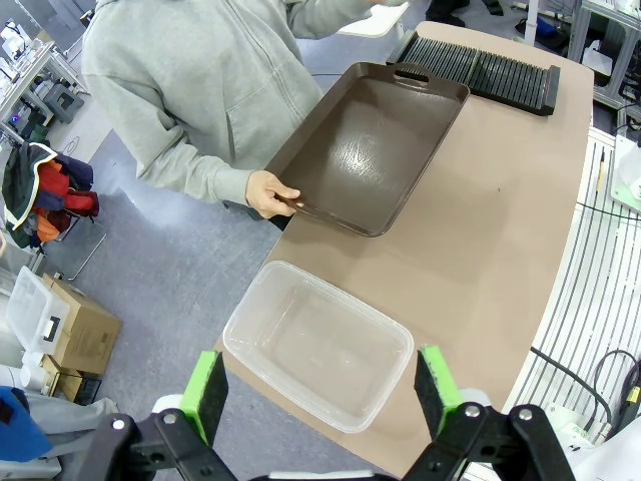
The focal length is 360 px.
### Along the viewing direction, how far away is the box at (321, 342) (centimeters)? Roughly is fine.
approx. 73 centimeters

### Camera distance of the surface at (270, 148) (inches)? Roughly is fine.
approx. 32 inches

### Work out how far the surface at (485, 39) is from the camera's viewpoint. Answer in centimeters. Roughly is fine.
approx. 91 centimeters

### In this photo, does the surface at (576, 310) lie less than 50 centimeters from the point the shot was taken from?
no

